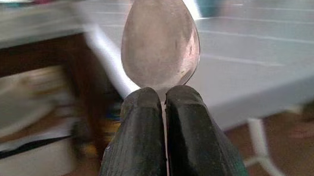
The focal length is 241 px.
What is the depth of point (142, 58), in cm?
13.1
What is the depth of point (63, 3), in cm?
82.6
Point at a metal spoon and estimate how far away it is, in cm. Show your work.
Location: (160, 37)
Opposite edges: (121, 58), (188, 79)
Apparent span = √((188 − 121)² + (79 − 58)²) = 70 px
Real span ≈ 3.9 cm
Depth = focal length × real span ÷ apparent span = 241 × 3.9 ÷ 70 = 13.4 cm
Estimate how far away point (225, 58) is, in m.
0.334
